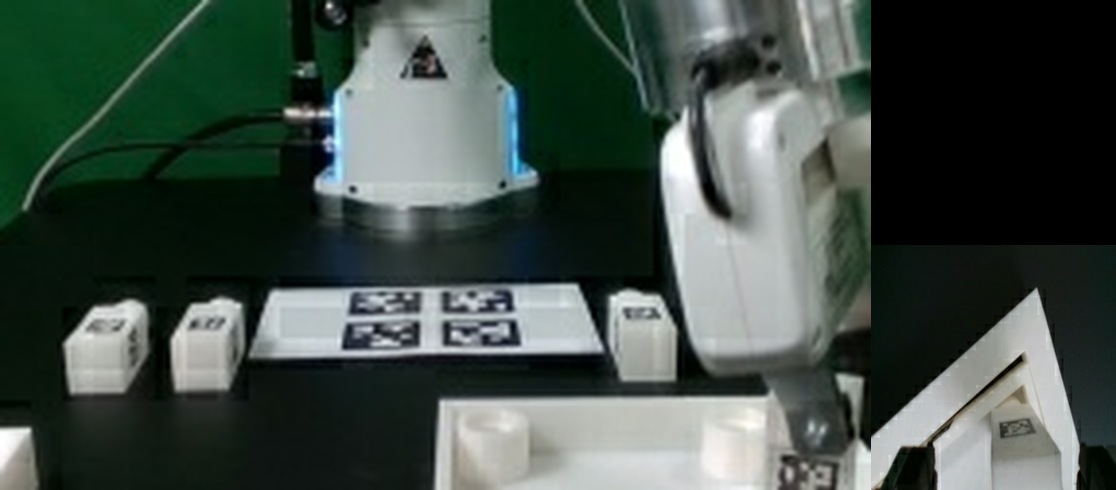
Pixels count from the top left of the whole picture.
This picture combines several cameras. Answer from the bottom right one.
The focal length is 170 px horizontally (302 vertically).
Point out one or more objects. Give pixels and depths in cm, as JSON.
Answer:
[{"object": "leg", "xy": [1016, 428], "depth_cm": 11.1}]

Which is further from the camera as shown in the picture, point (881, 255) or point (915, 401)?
point (881, 255)

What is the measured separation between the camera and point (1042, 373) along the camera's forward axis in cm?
13.4

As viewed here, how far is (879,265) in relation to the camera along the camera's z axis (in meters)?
0.16

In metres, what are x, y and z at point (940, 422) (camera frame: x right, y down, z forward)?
(-0.043, 0.025, 0.135)

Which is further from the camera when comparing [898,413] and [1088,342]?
[1088,342]

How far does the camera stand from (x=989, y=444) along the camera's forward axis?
0.16m

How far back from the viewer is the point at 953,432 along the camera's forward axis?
0.14 m

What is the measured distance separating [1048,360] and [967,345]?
2.85 inches

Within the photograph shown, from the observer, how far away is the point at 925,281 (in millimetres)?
158

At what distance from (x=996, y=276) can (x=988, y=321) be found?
0.02 m

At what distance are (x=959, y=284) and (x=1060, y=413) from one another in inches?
4.23

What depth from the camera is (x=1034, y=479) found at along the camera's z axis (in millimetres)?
82

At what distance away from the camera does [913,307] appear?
6.24 inches

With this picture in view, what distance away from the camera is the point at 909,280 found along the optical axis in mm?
158

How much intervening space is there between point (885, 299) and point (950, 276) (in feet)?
0.20

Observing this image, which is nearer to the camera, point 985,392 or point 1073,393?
point 985,392

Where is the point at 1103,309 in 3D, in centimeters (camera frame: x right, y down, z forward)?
(10.1, -3.0, 16.2)
